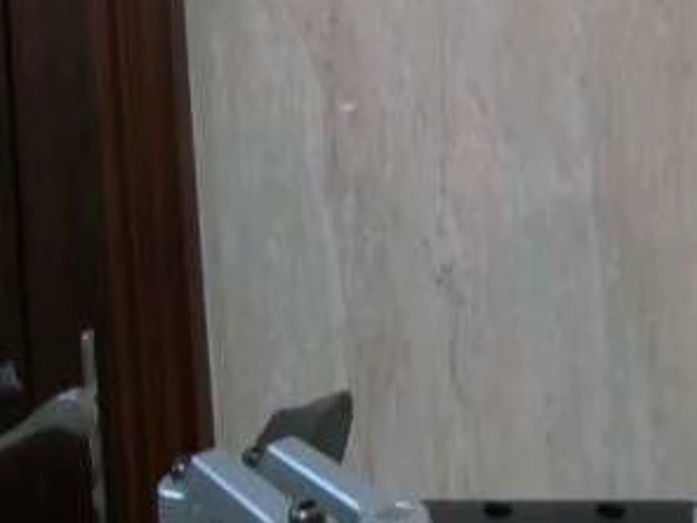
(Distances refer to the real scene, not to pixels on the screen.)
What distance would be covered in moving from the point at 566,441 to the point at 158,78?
11.18 inches

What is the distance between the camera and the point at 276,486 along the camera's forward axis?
15.2cm

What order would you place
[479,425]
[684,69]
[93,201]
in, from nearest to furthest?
[684,69] → [479,425] → [93,201]

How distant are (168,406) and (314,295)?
3.73 inches

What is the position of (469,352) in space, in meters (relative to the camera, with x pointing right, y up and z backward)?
(0.071, -0.039, -0.450)

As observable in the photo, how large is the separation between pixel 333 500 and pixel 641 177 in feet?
1.091

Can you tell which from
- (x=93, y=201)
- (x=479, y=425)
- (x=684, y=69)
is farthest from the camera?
(x=93, y=201)

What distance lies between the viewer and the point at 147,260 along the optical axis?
476 mm

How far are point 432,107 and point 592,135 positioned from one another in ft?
0.310

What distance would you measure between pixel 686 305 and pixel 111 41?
35.6 centimetres

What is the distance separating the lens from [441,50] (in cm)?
44.2

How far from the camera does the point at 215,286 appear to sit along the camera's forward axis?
48.5 centimetres

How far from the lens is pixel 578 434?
43.8cm

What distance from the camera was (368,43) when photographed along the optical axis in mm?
452

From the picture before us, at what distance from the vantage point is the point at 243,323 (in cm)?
48.2

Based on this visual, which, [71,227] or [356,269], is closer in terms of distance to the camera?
[356,269]

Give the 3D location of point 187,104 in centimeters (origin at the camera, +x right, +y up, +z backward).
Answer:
(-9.3, 7.1, -47.3)

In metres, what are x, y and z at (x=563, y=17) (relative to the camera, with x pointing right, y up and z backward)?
(0.124, 0.106, -0.423)

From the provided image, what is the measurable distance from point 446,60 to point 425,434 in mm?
166

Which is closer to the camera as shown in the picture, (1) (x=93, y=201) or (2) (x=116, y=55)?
(2) (x=116, y=55)

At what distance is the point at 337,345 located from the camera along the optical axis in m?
0.469

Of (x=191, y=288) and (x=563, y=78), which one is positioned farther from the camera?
(x=191, y=288)

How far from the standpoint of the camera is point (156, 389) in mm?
479
